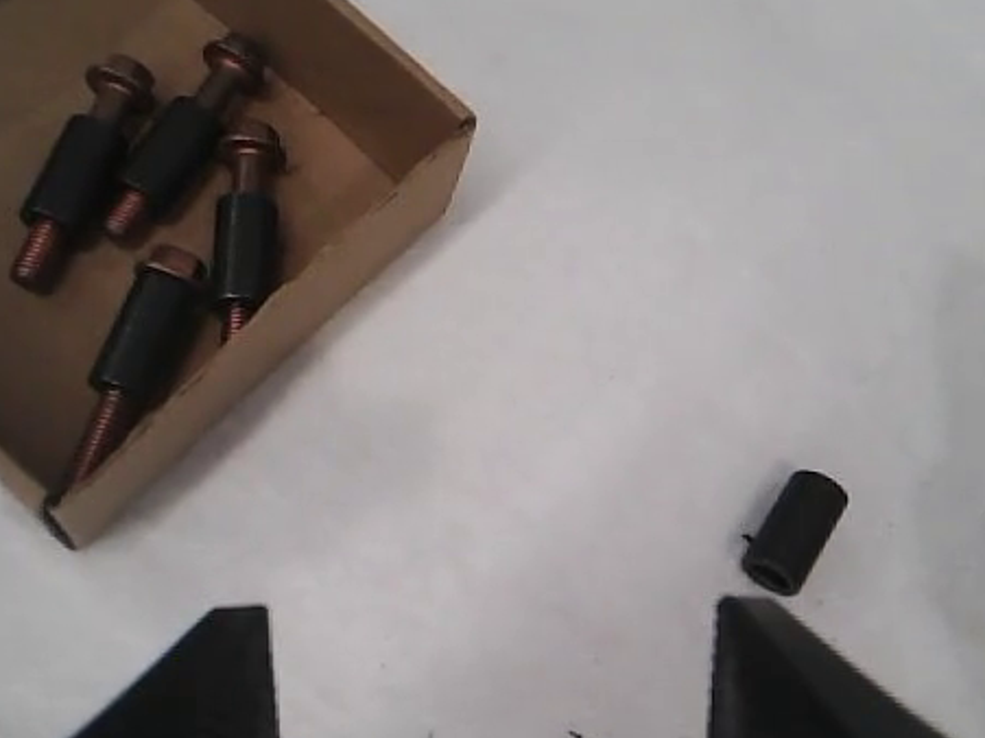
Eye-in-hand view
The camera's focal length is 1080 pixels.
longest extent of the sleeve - 0.038 meters
